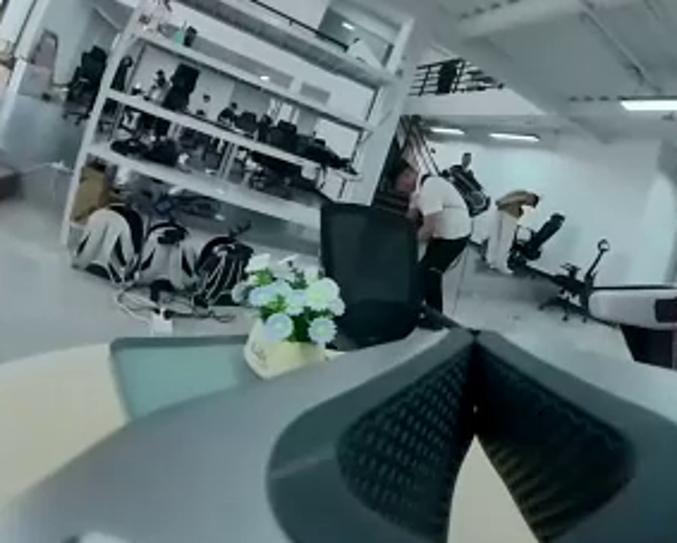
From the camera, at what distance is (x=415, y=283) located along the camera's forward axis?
4.649 feet

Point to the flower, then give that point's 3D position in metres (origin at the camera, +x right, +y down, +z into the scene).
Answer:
[293,307], at (-0.061, 0.048, 0.526)

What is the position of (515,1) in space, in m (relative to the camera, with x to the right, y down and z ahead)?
(1.328, -2.169, 2.107)

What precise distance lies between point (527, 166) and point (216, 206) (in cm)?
404.1

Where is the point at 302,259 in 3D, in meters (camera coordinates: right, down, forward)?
(-0.315, -0.102, 3.365)

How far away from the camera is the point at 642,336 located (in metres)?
0.268

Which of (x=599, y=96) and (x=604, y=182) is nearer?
(x=599, y=96)

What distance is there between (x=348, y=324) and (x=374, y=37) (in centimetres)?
884.0

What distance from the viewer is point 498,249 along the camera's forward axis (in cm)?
453.9

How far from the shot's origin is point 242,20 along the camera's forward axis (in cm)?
231.1

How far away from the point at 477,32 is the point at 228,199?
101.12 inches

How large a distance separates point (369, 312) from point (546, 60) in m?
3.412

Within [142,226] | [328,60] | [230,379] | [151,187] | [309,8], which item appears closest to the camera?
[230,379]

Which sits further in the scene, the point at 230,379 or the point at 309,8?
the point at 309,8

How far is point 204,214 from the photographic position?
10.163 ft

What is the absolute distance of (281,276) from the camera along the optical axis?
575mm

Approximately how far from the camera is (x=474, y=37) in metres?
2.960

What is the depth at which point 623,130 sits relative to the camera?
3187mm
